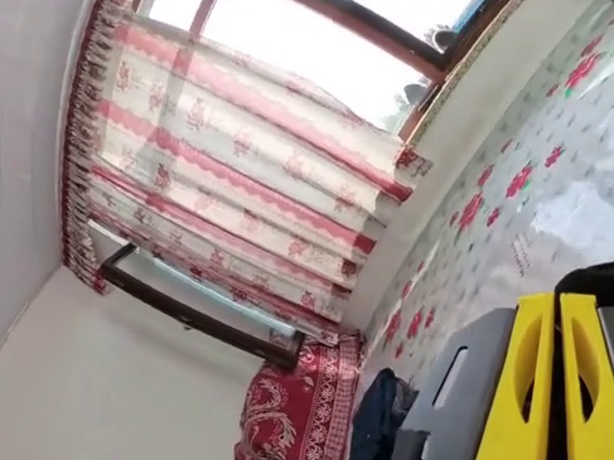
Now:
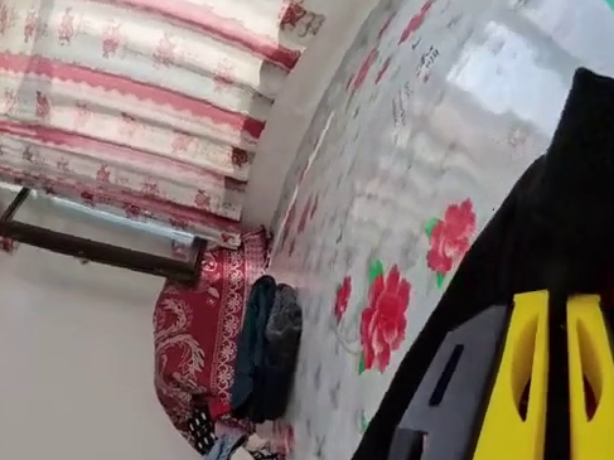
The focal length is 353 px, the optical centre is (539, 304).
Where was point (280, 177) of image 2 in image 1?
[380, 290]
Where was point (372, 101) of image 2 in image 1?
[488, 242]
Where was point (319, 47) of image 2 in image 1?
[426, 186]
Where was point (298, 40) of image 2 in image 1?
[410, 179]
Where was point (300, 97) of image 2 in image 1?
[407, 226]
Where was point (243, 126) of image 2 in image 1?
[355, 242]
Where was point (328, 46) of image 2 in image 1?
[433, 186]
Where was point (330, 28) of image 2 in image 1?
[436, 172]
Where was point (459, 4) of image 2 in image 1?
[558, 178]
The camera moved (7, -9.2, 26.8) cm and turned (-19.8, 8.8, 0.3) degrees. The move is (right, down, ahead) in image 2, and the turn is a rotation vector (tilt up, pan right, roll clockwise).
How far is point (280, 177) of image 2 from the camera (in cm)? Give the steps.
Match in image 1: (380, 290)
Lens distortion: too large to triangulate
Depth by eye ≈ 154.1 cm
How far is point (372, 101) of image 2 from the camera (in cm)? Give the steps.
Match in image 1: (488, 242)
Lens distortion: too large to triangulate
Depth by eye ≈ 76.1 cm
